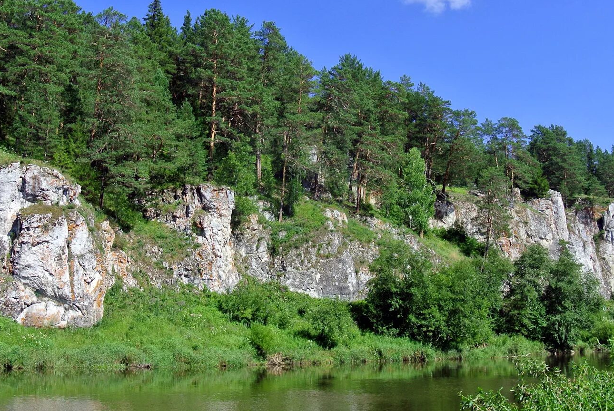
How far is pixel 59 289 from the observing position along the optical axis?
34677 mm

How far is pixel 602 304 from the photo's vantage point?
2212 inches

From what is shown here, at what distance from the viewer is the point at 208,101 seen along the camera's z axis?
4993 centimetres

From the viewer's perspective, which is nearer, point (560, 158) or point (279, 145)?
point (279, 145)

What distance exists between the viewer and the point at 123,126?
4052cm

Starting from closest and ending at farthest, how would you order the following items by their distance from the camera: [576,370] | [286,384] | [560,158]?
[576,370], [286,384], [560,158]

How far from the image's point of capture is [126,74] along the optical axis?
141ft

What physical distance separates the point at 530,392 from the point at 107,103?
3737cm

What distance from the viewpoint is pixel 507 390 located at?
2816 centimetres

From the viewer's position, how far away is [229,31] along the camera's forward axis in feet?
163

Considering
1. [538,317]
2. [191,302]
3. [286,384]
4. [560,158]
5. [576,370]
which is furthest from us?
[560,158]

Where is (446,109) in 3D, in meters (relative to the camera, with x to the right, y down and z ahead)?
(15.34, -10.61, 66.68)

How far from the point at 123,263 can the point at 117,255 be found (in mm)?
672

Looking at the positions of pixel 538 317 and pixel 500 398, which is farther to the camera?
pixel 538 317

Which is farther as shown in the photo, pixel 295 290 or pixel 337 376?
pixel 295 290

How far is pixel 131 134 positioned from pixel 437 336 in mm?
27035

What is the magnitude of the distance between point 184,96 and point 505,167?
3888 cm

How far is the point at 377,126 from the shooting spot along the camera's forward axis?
59.3m

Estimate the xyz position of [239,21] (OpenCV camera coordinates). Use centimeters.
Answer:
(-636, -1720, 5583)

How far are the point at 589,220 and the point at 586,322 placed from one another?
2983 centimetres

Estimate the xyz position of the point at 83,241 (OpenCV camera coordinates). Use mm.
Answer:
(-13934, 2235, 36717)

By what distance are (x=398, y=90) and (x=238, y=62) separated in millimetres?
23563

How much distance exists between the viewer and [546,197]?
7329 centimetres
